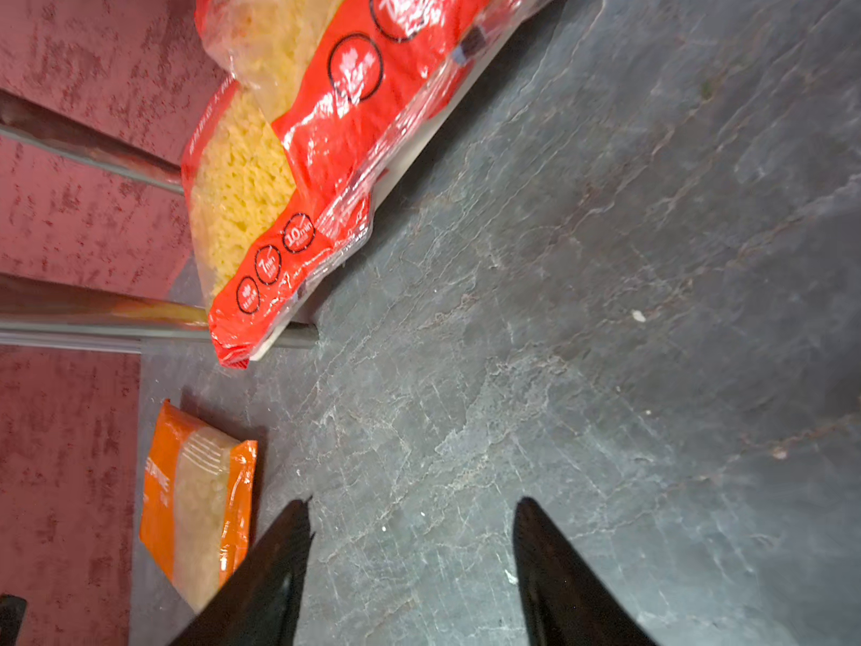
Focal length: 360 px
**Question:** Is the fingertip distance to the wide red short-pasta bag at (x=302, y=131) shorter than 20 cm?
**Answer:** Yep

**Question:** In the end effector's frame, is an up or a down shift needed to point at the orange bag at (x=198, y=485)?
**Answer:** Down

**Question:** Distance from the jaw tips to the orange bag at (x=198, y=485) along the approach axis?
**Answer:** 21 cm

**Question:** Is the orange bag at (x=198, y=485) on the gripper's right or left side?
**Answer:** Left

